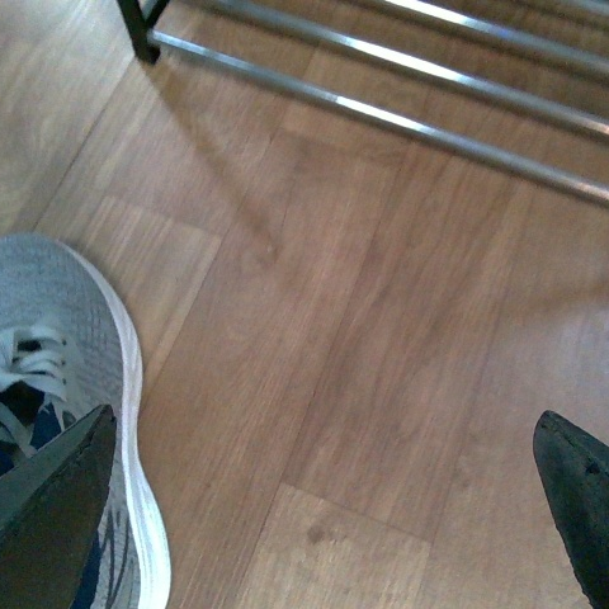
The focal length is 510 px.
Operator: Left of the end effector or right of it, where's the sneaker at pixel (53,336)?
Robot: Left, that's it.
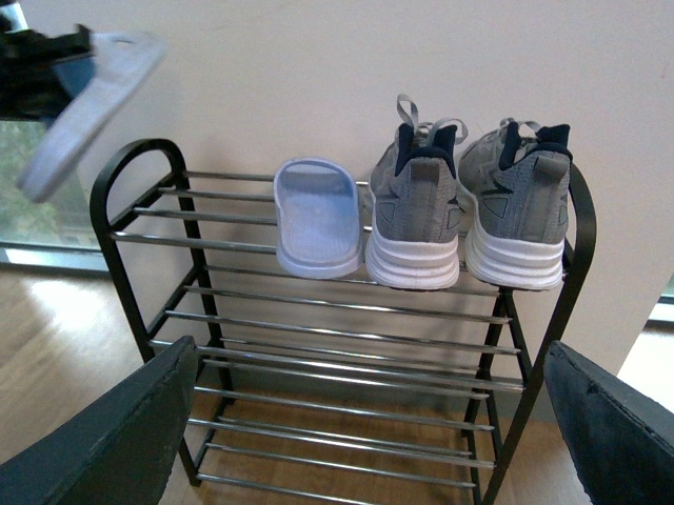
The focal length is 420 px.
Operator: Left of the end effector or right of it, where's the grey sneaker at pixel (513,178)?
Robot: Right, that's it.
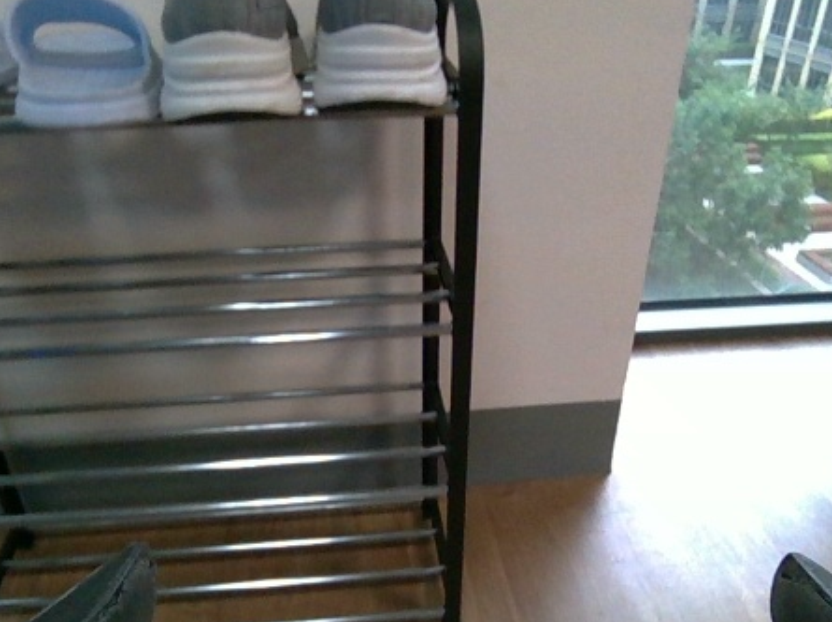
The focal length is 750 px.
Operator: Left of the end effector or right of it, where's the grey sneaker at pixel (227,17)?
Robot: Left, that's it.
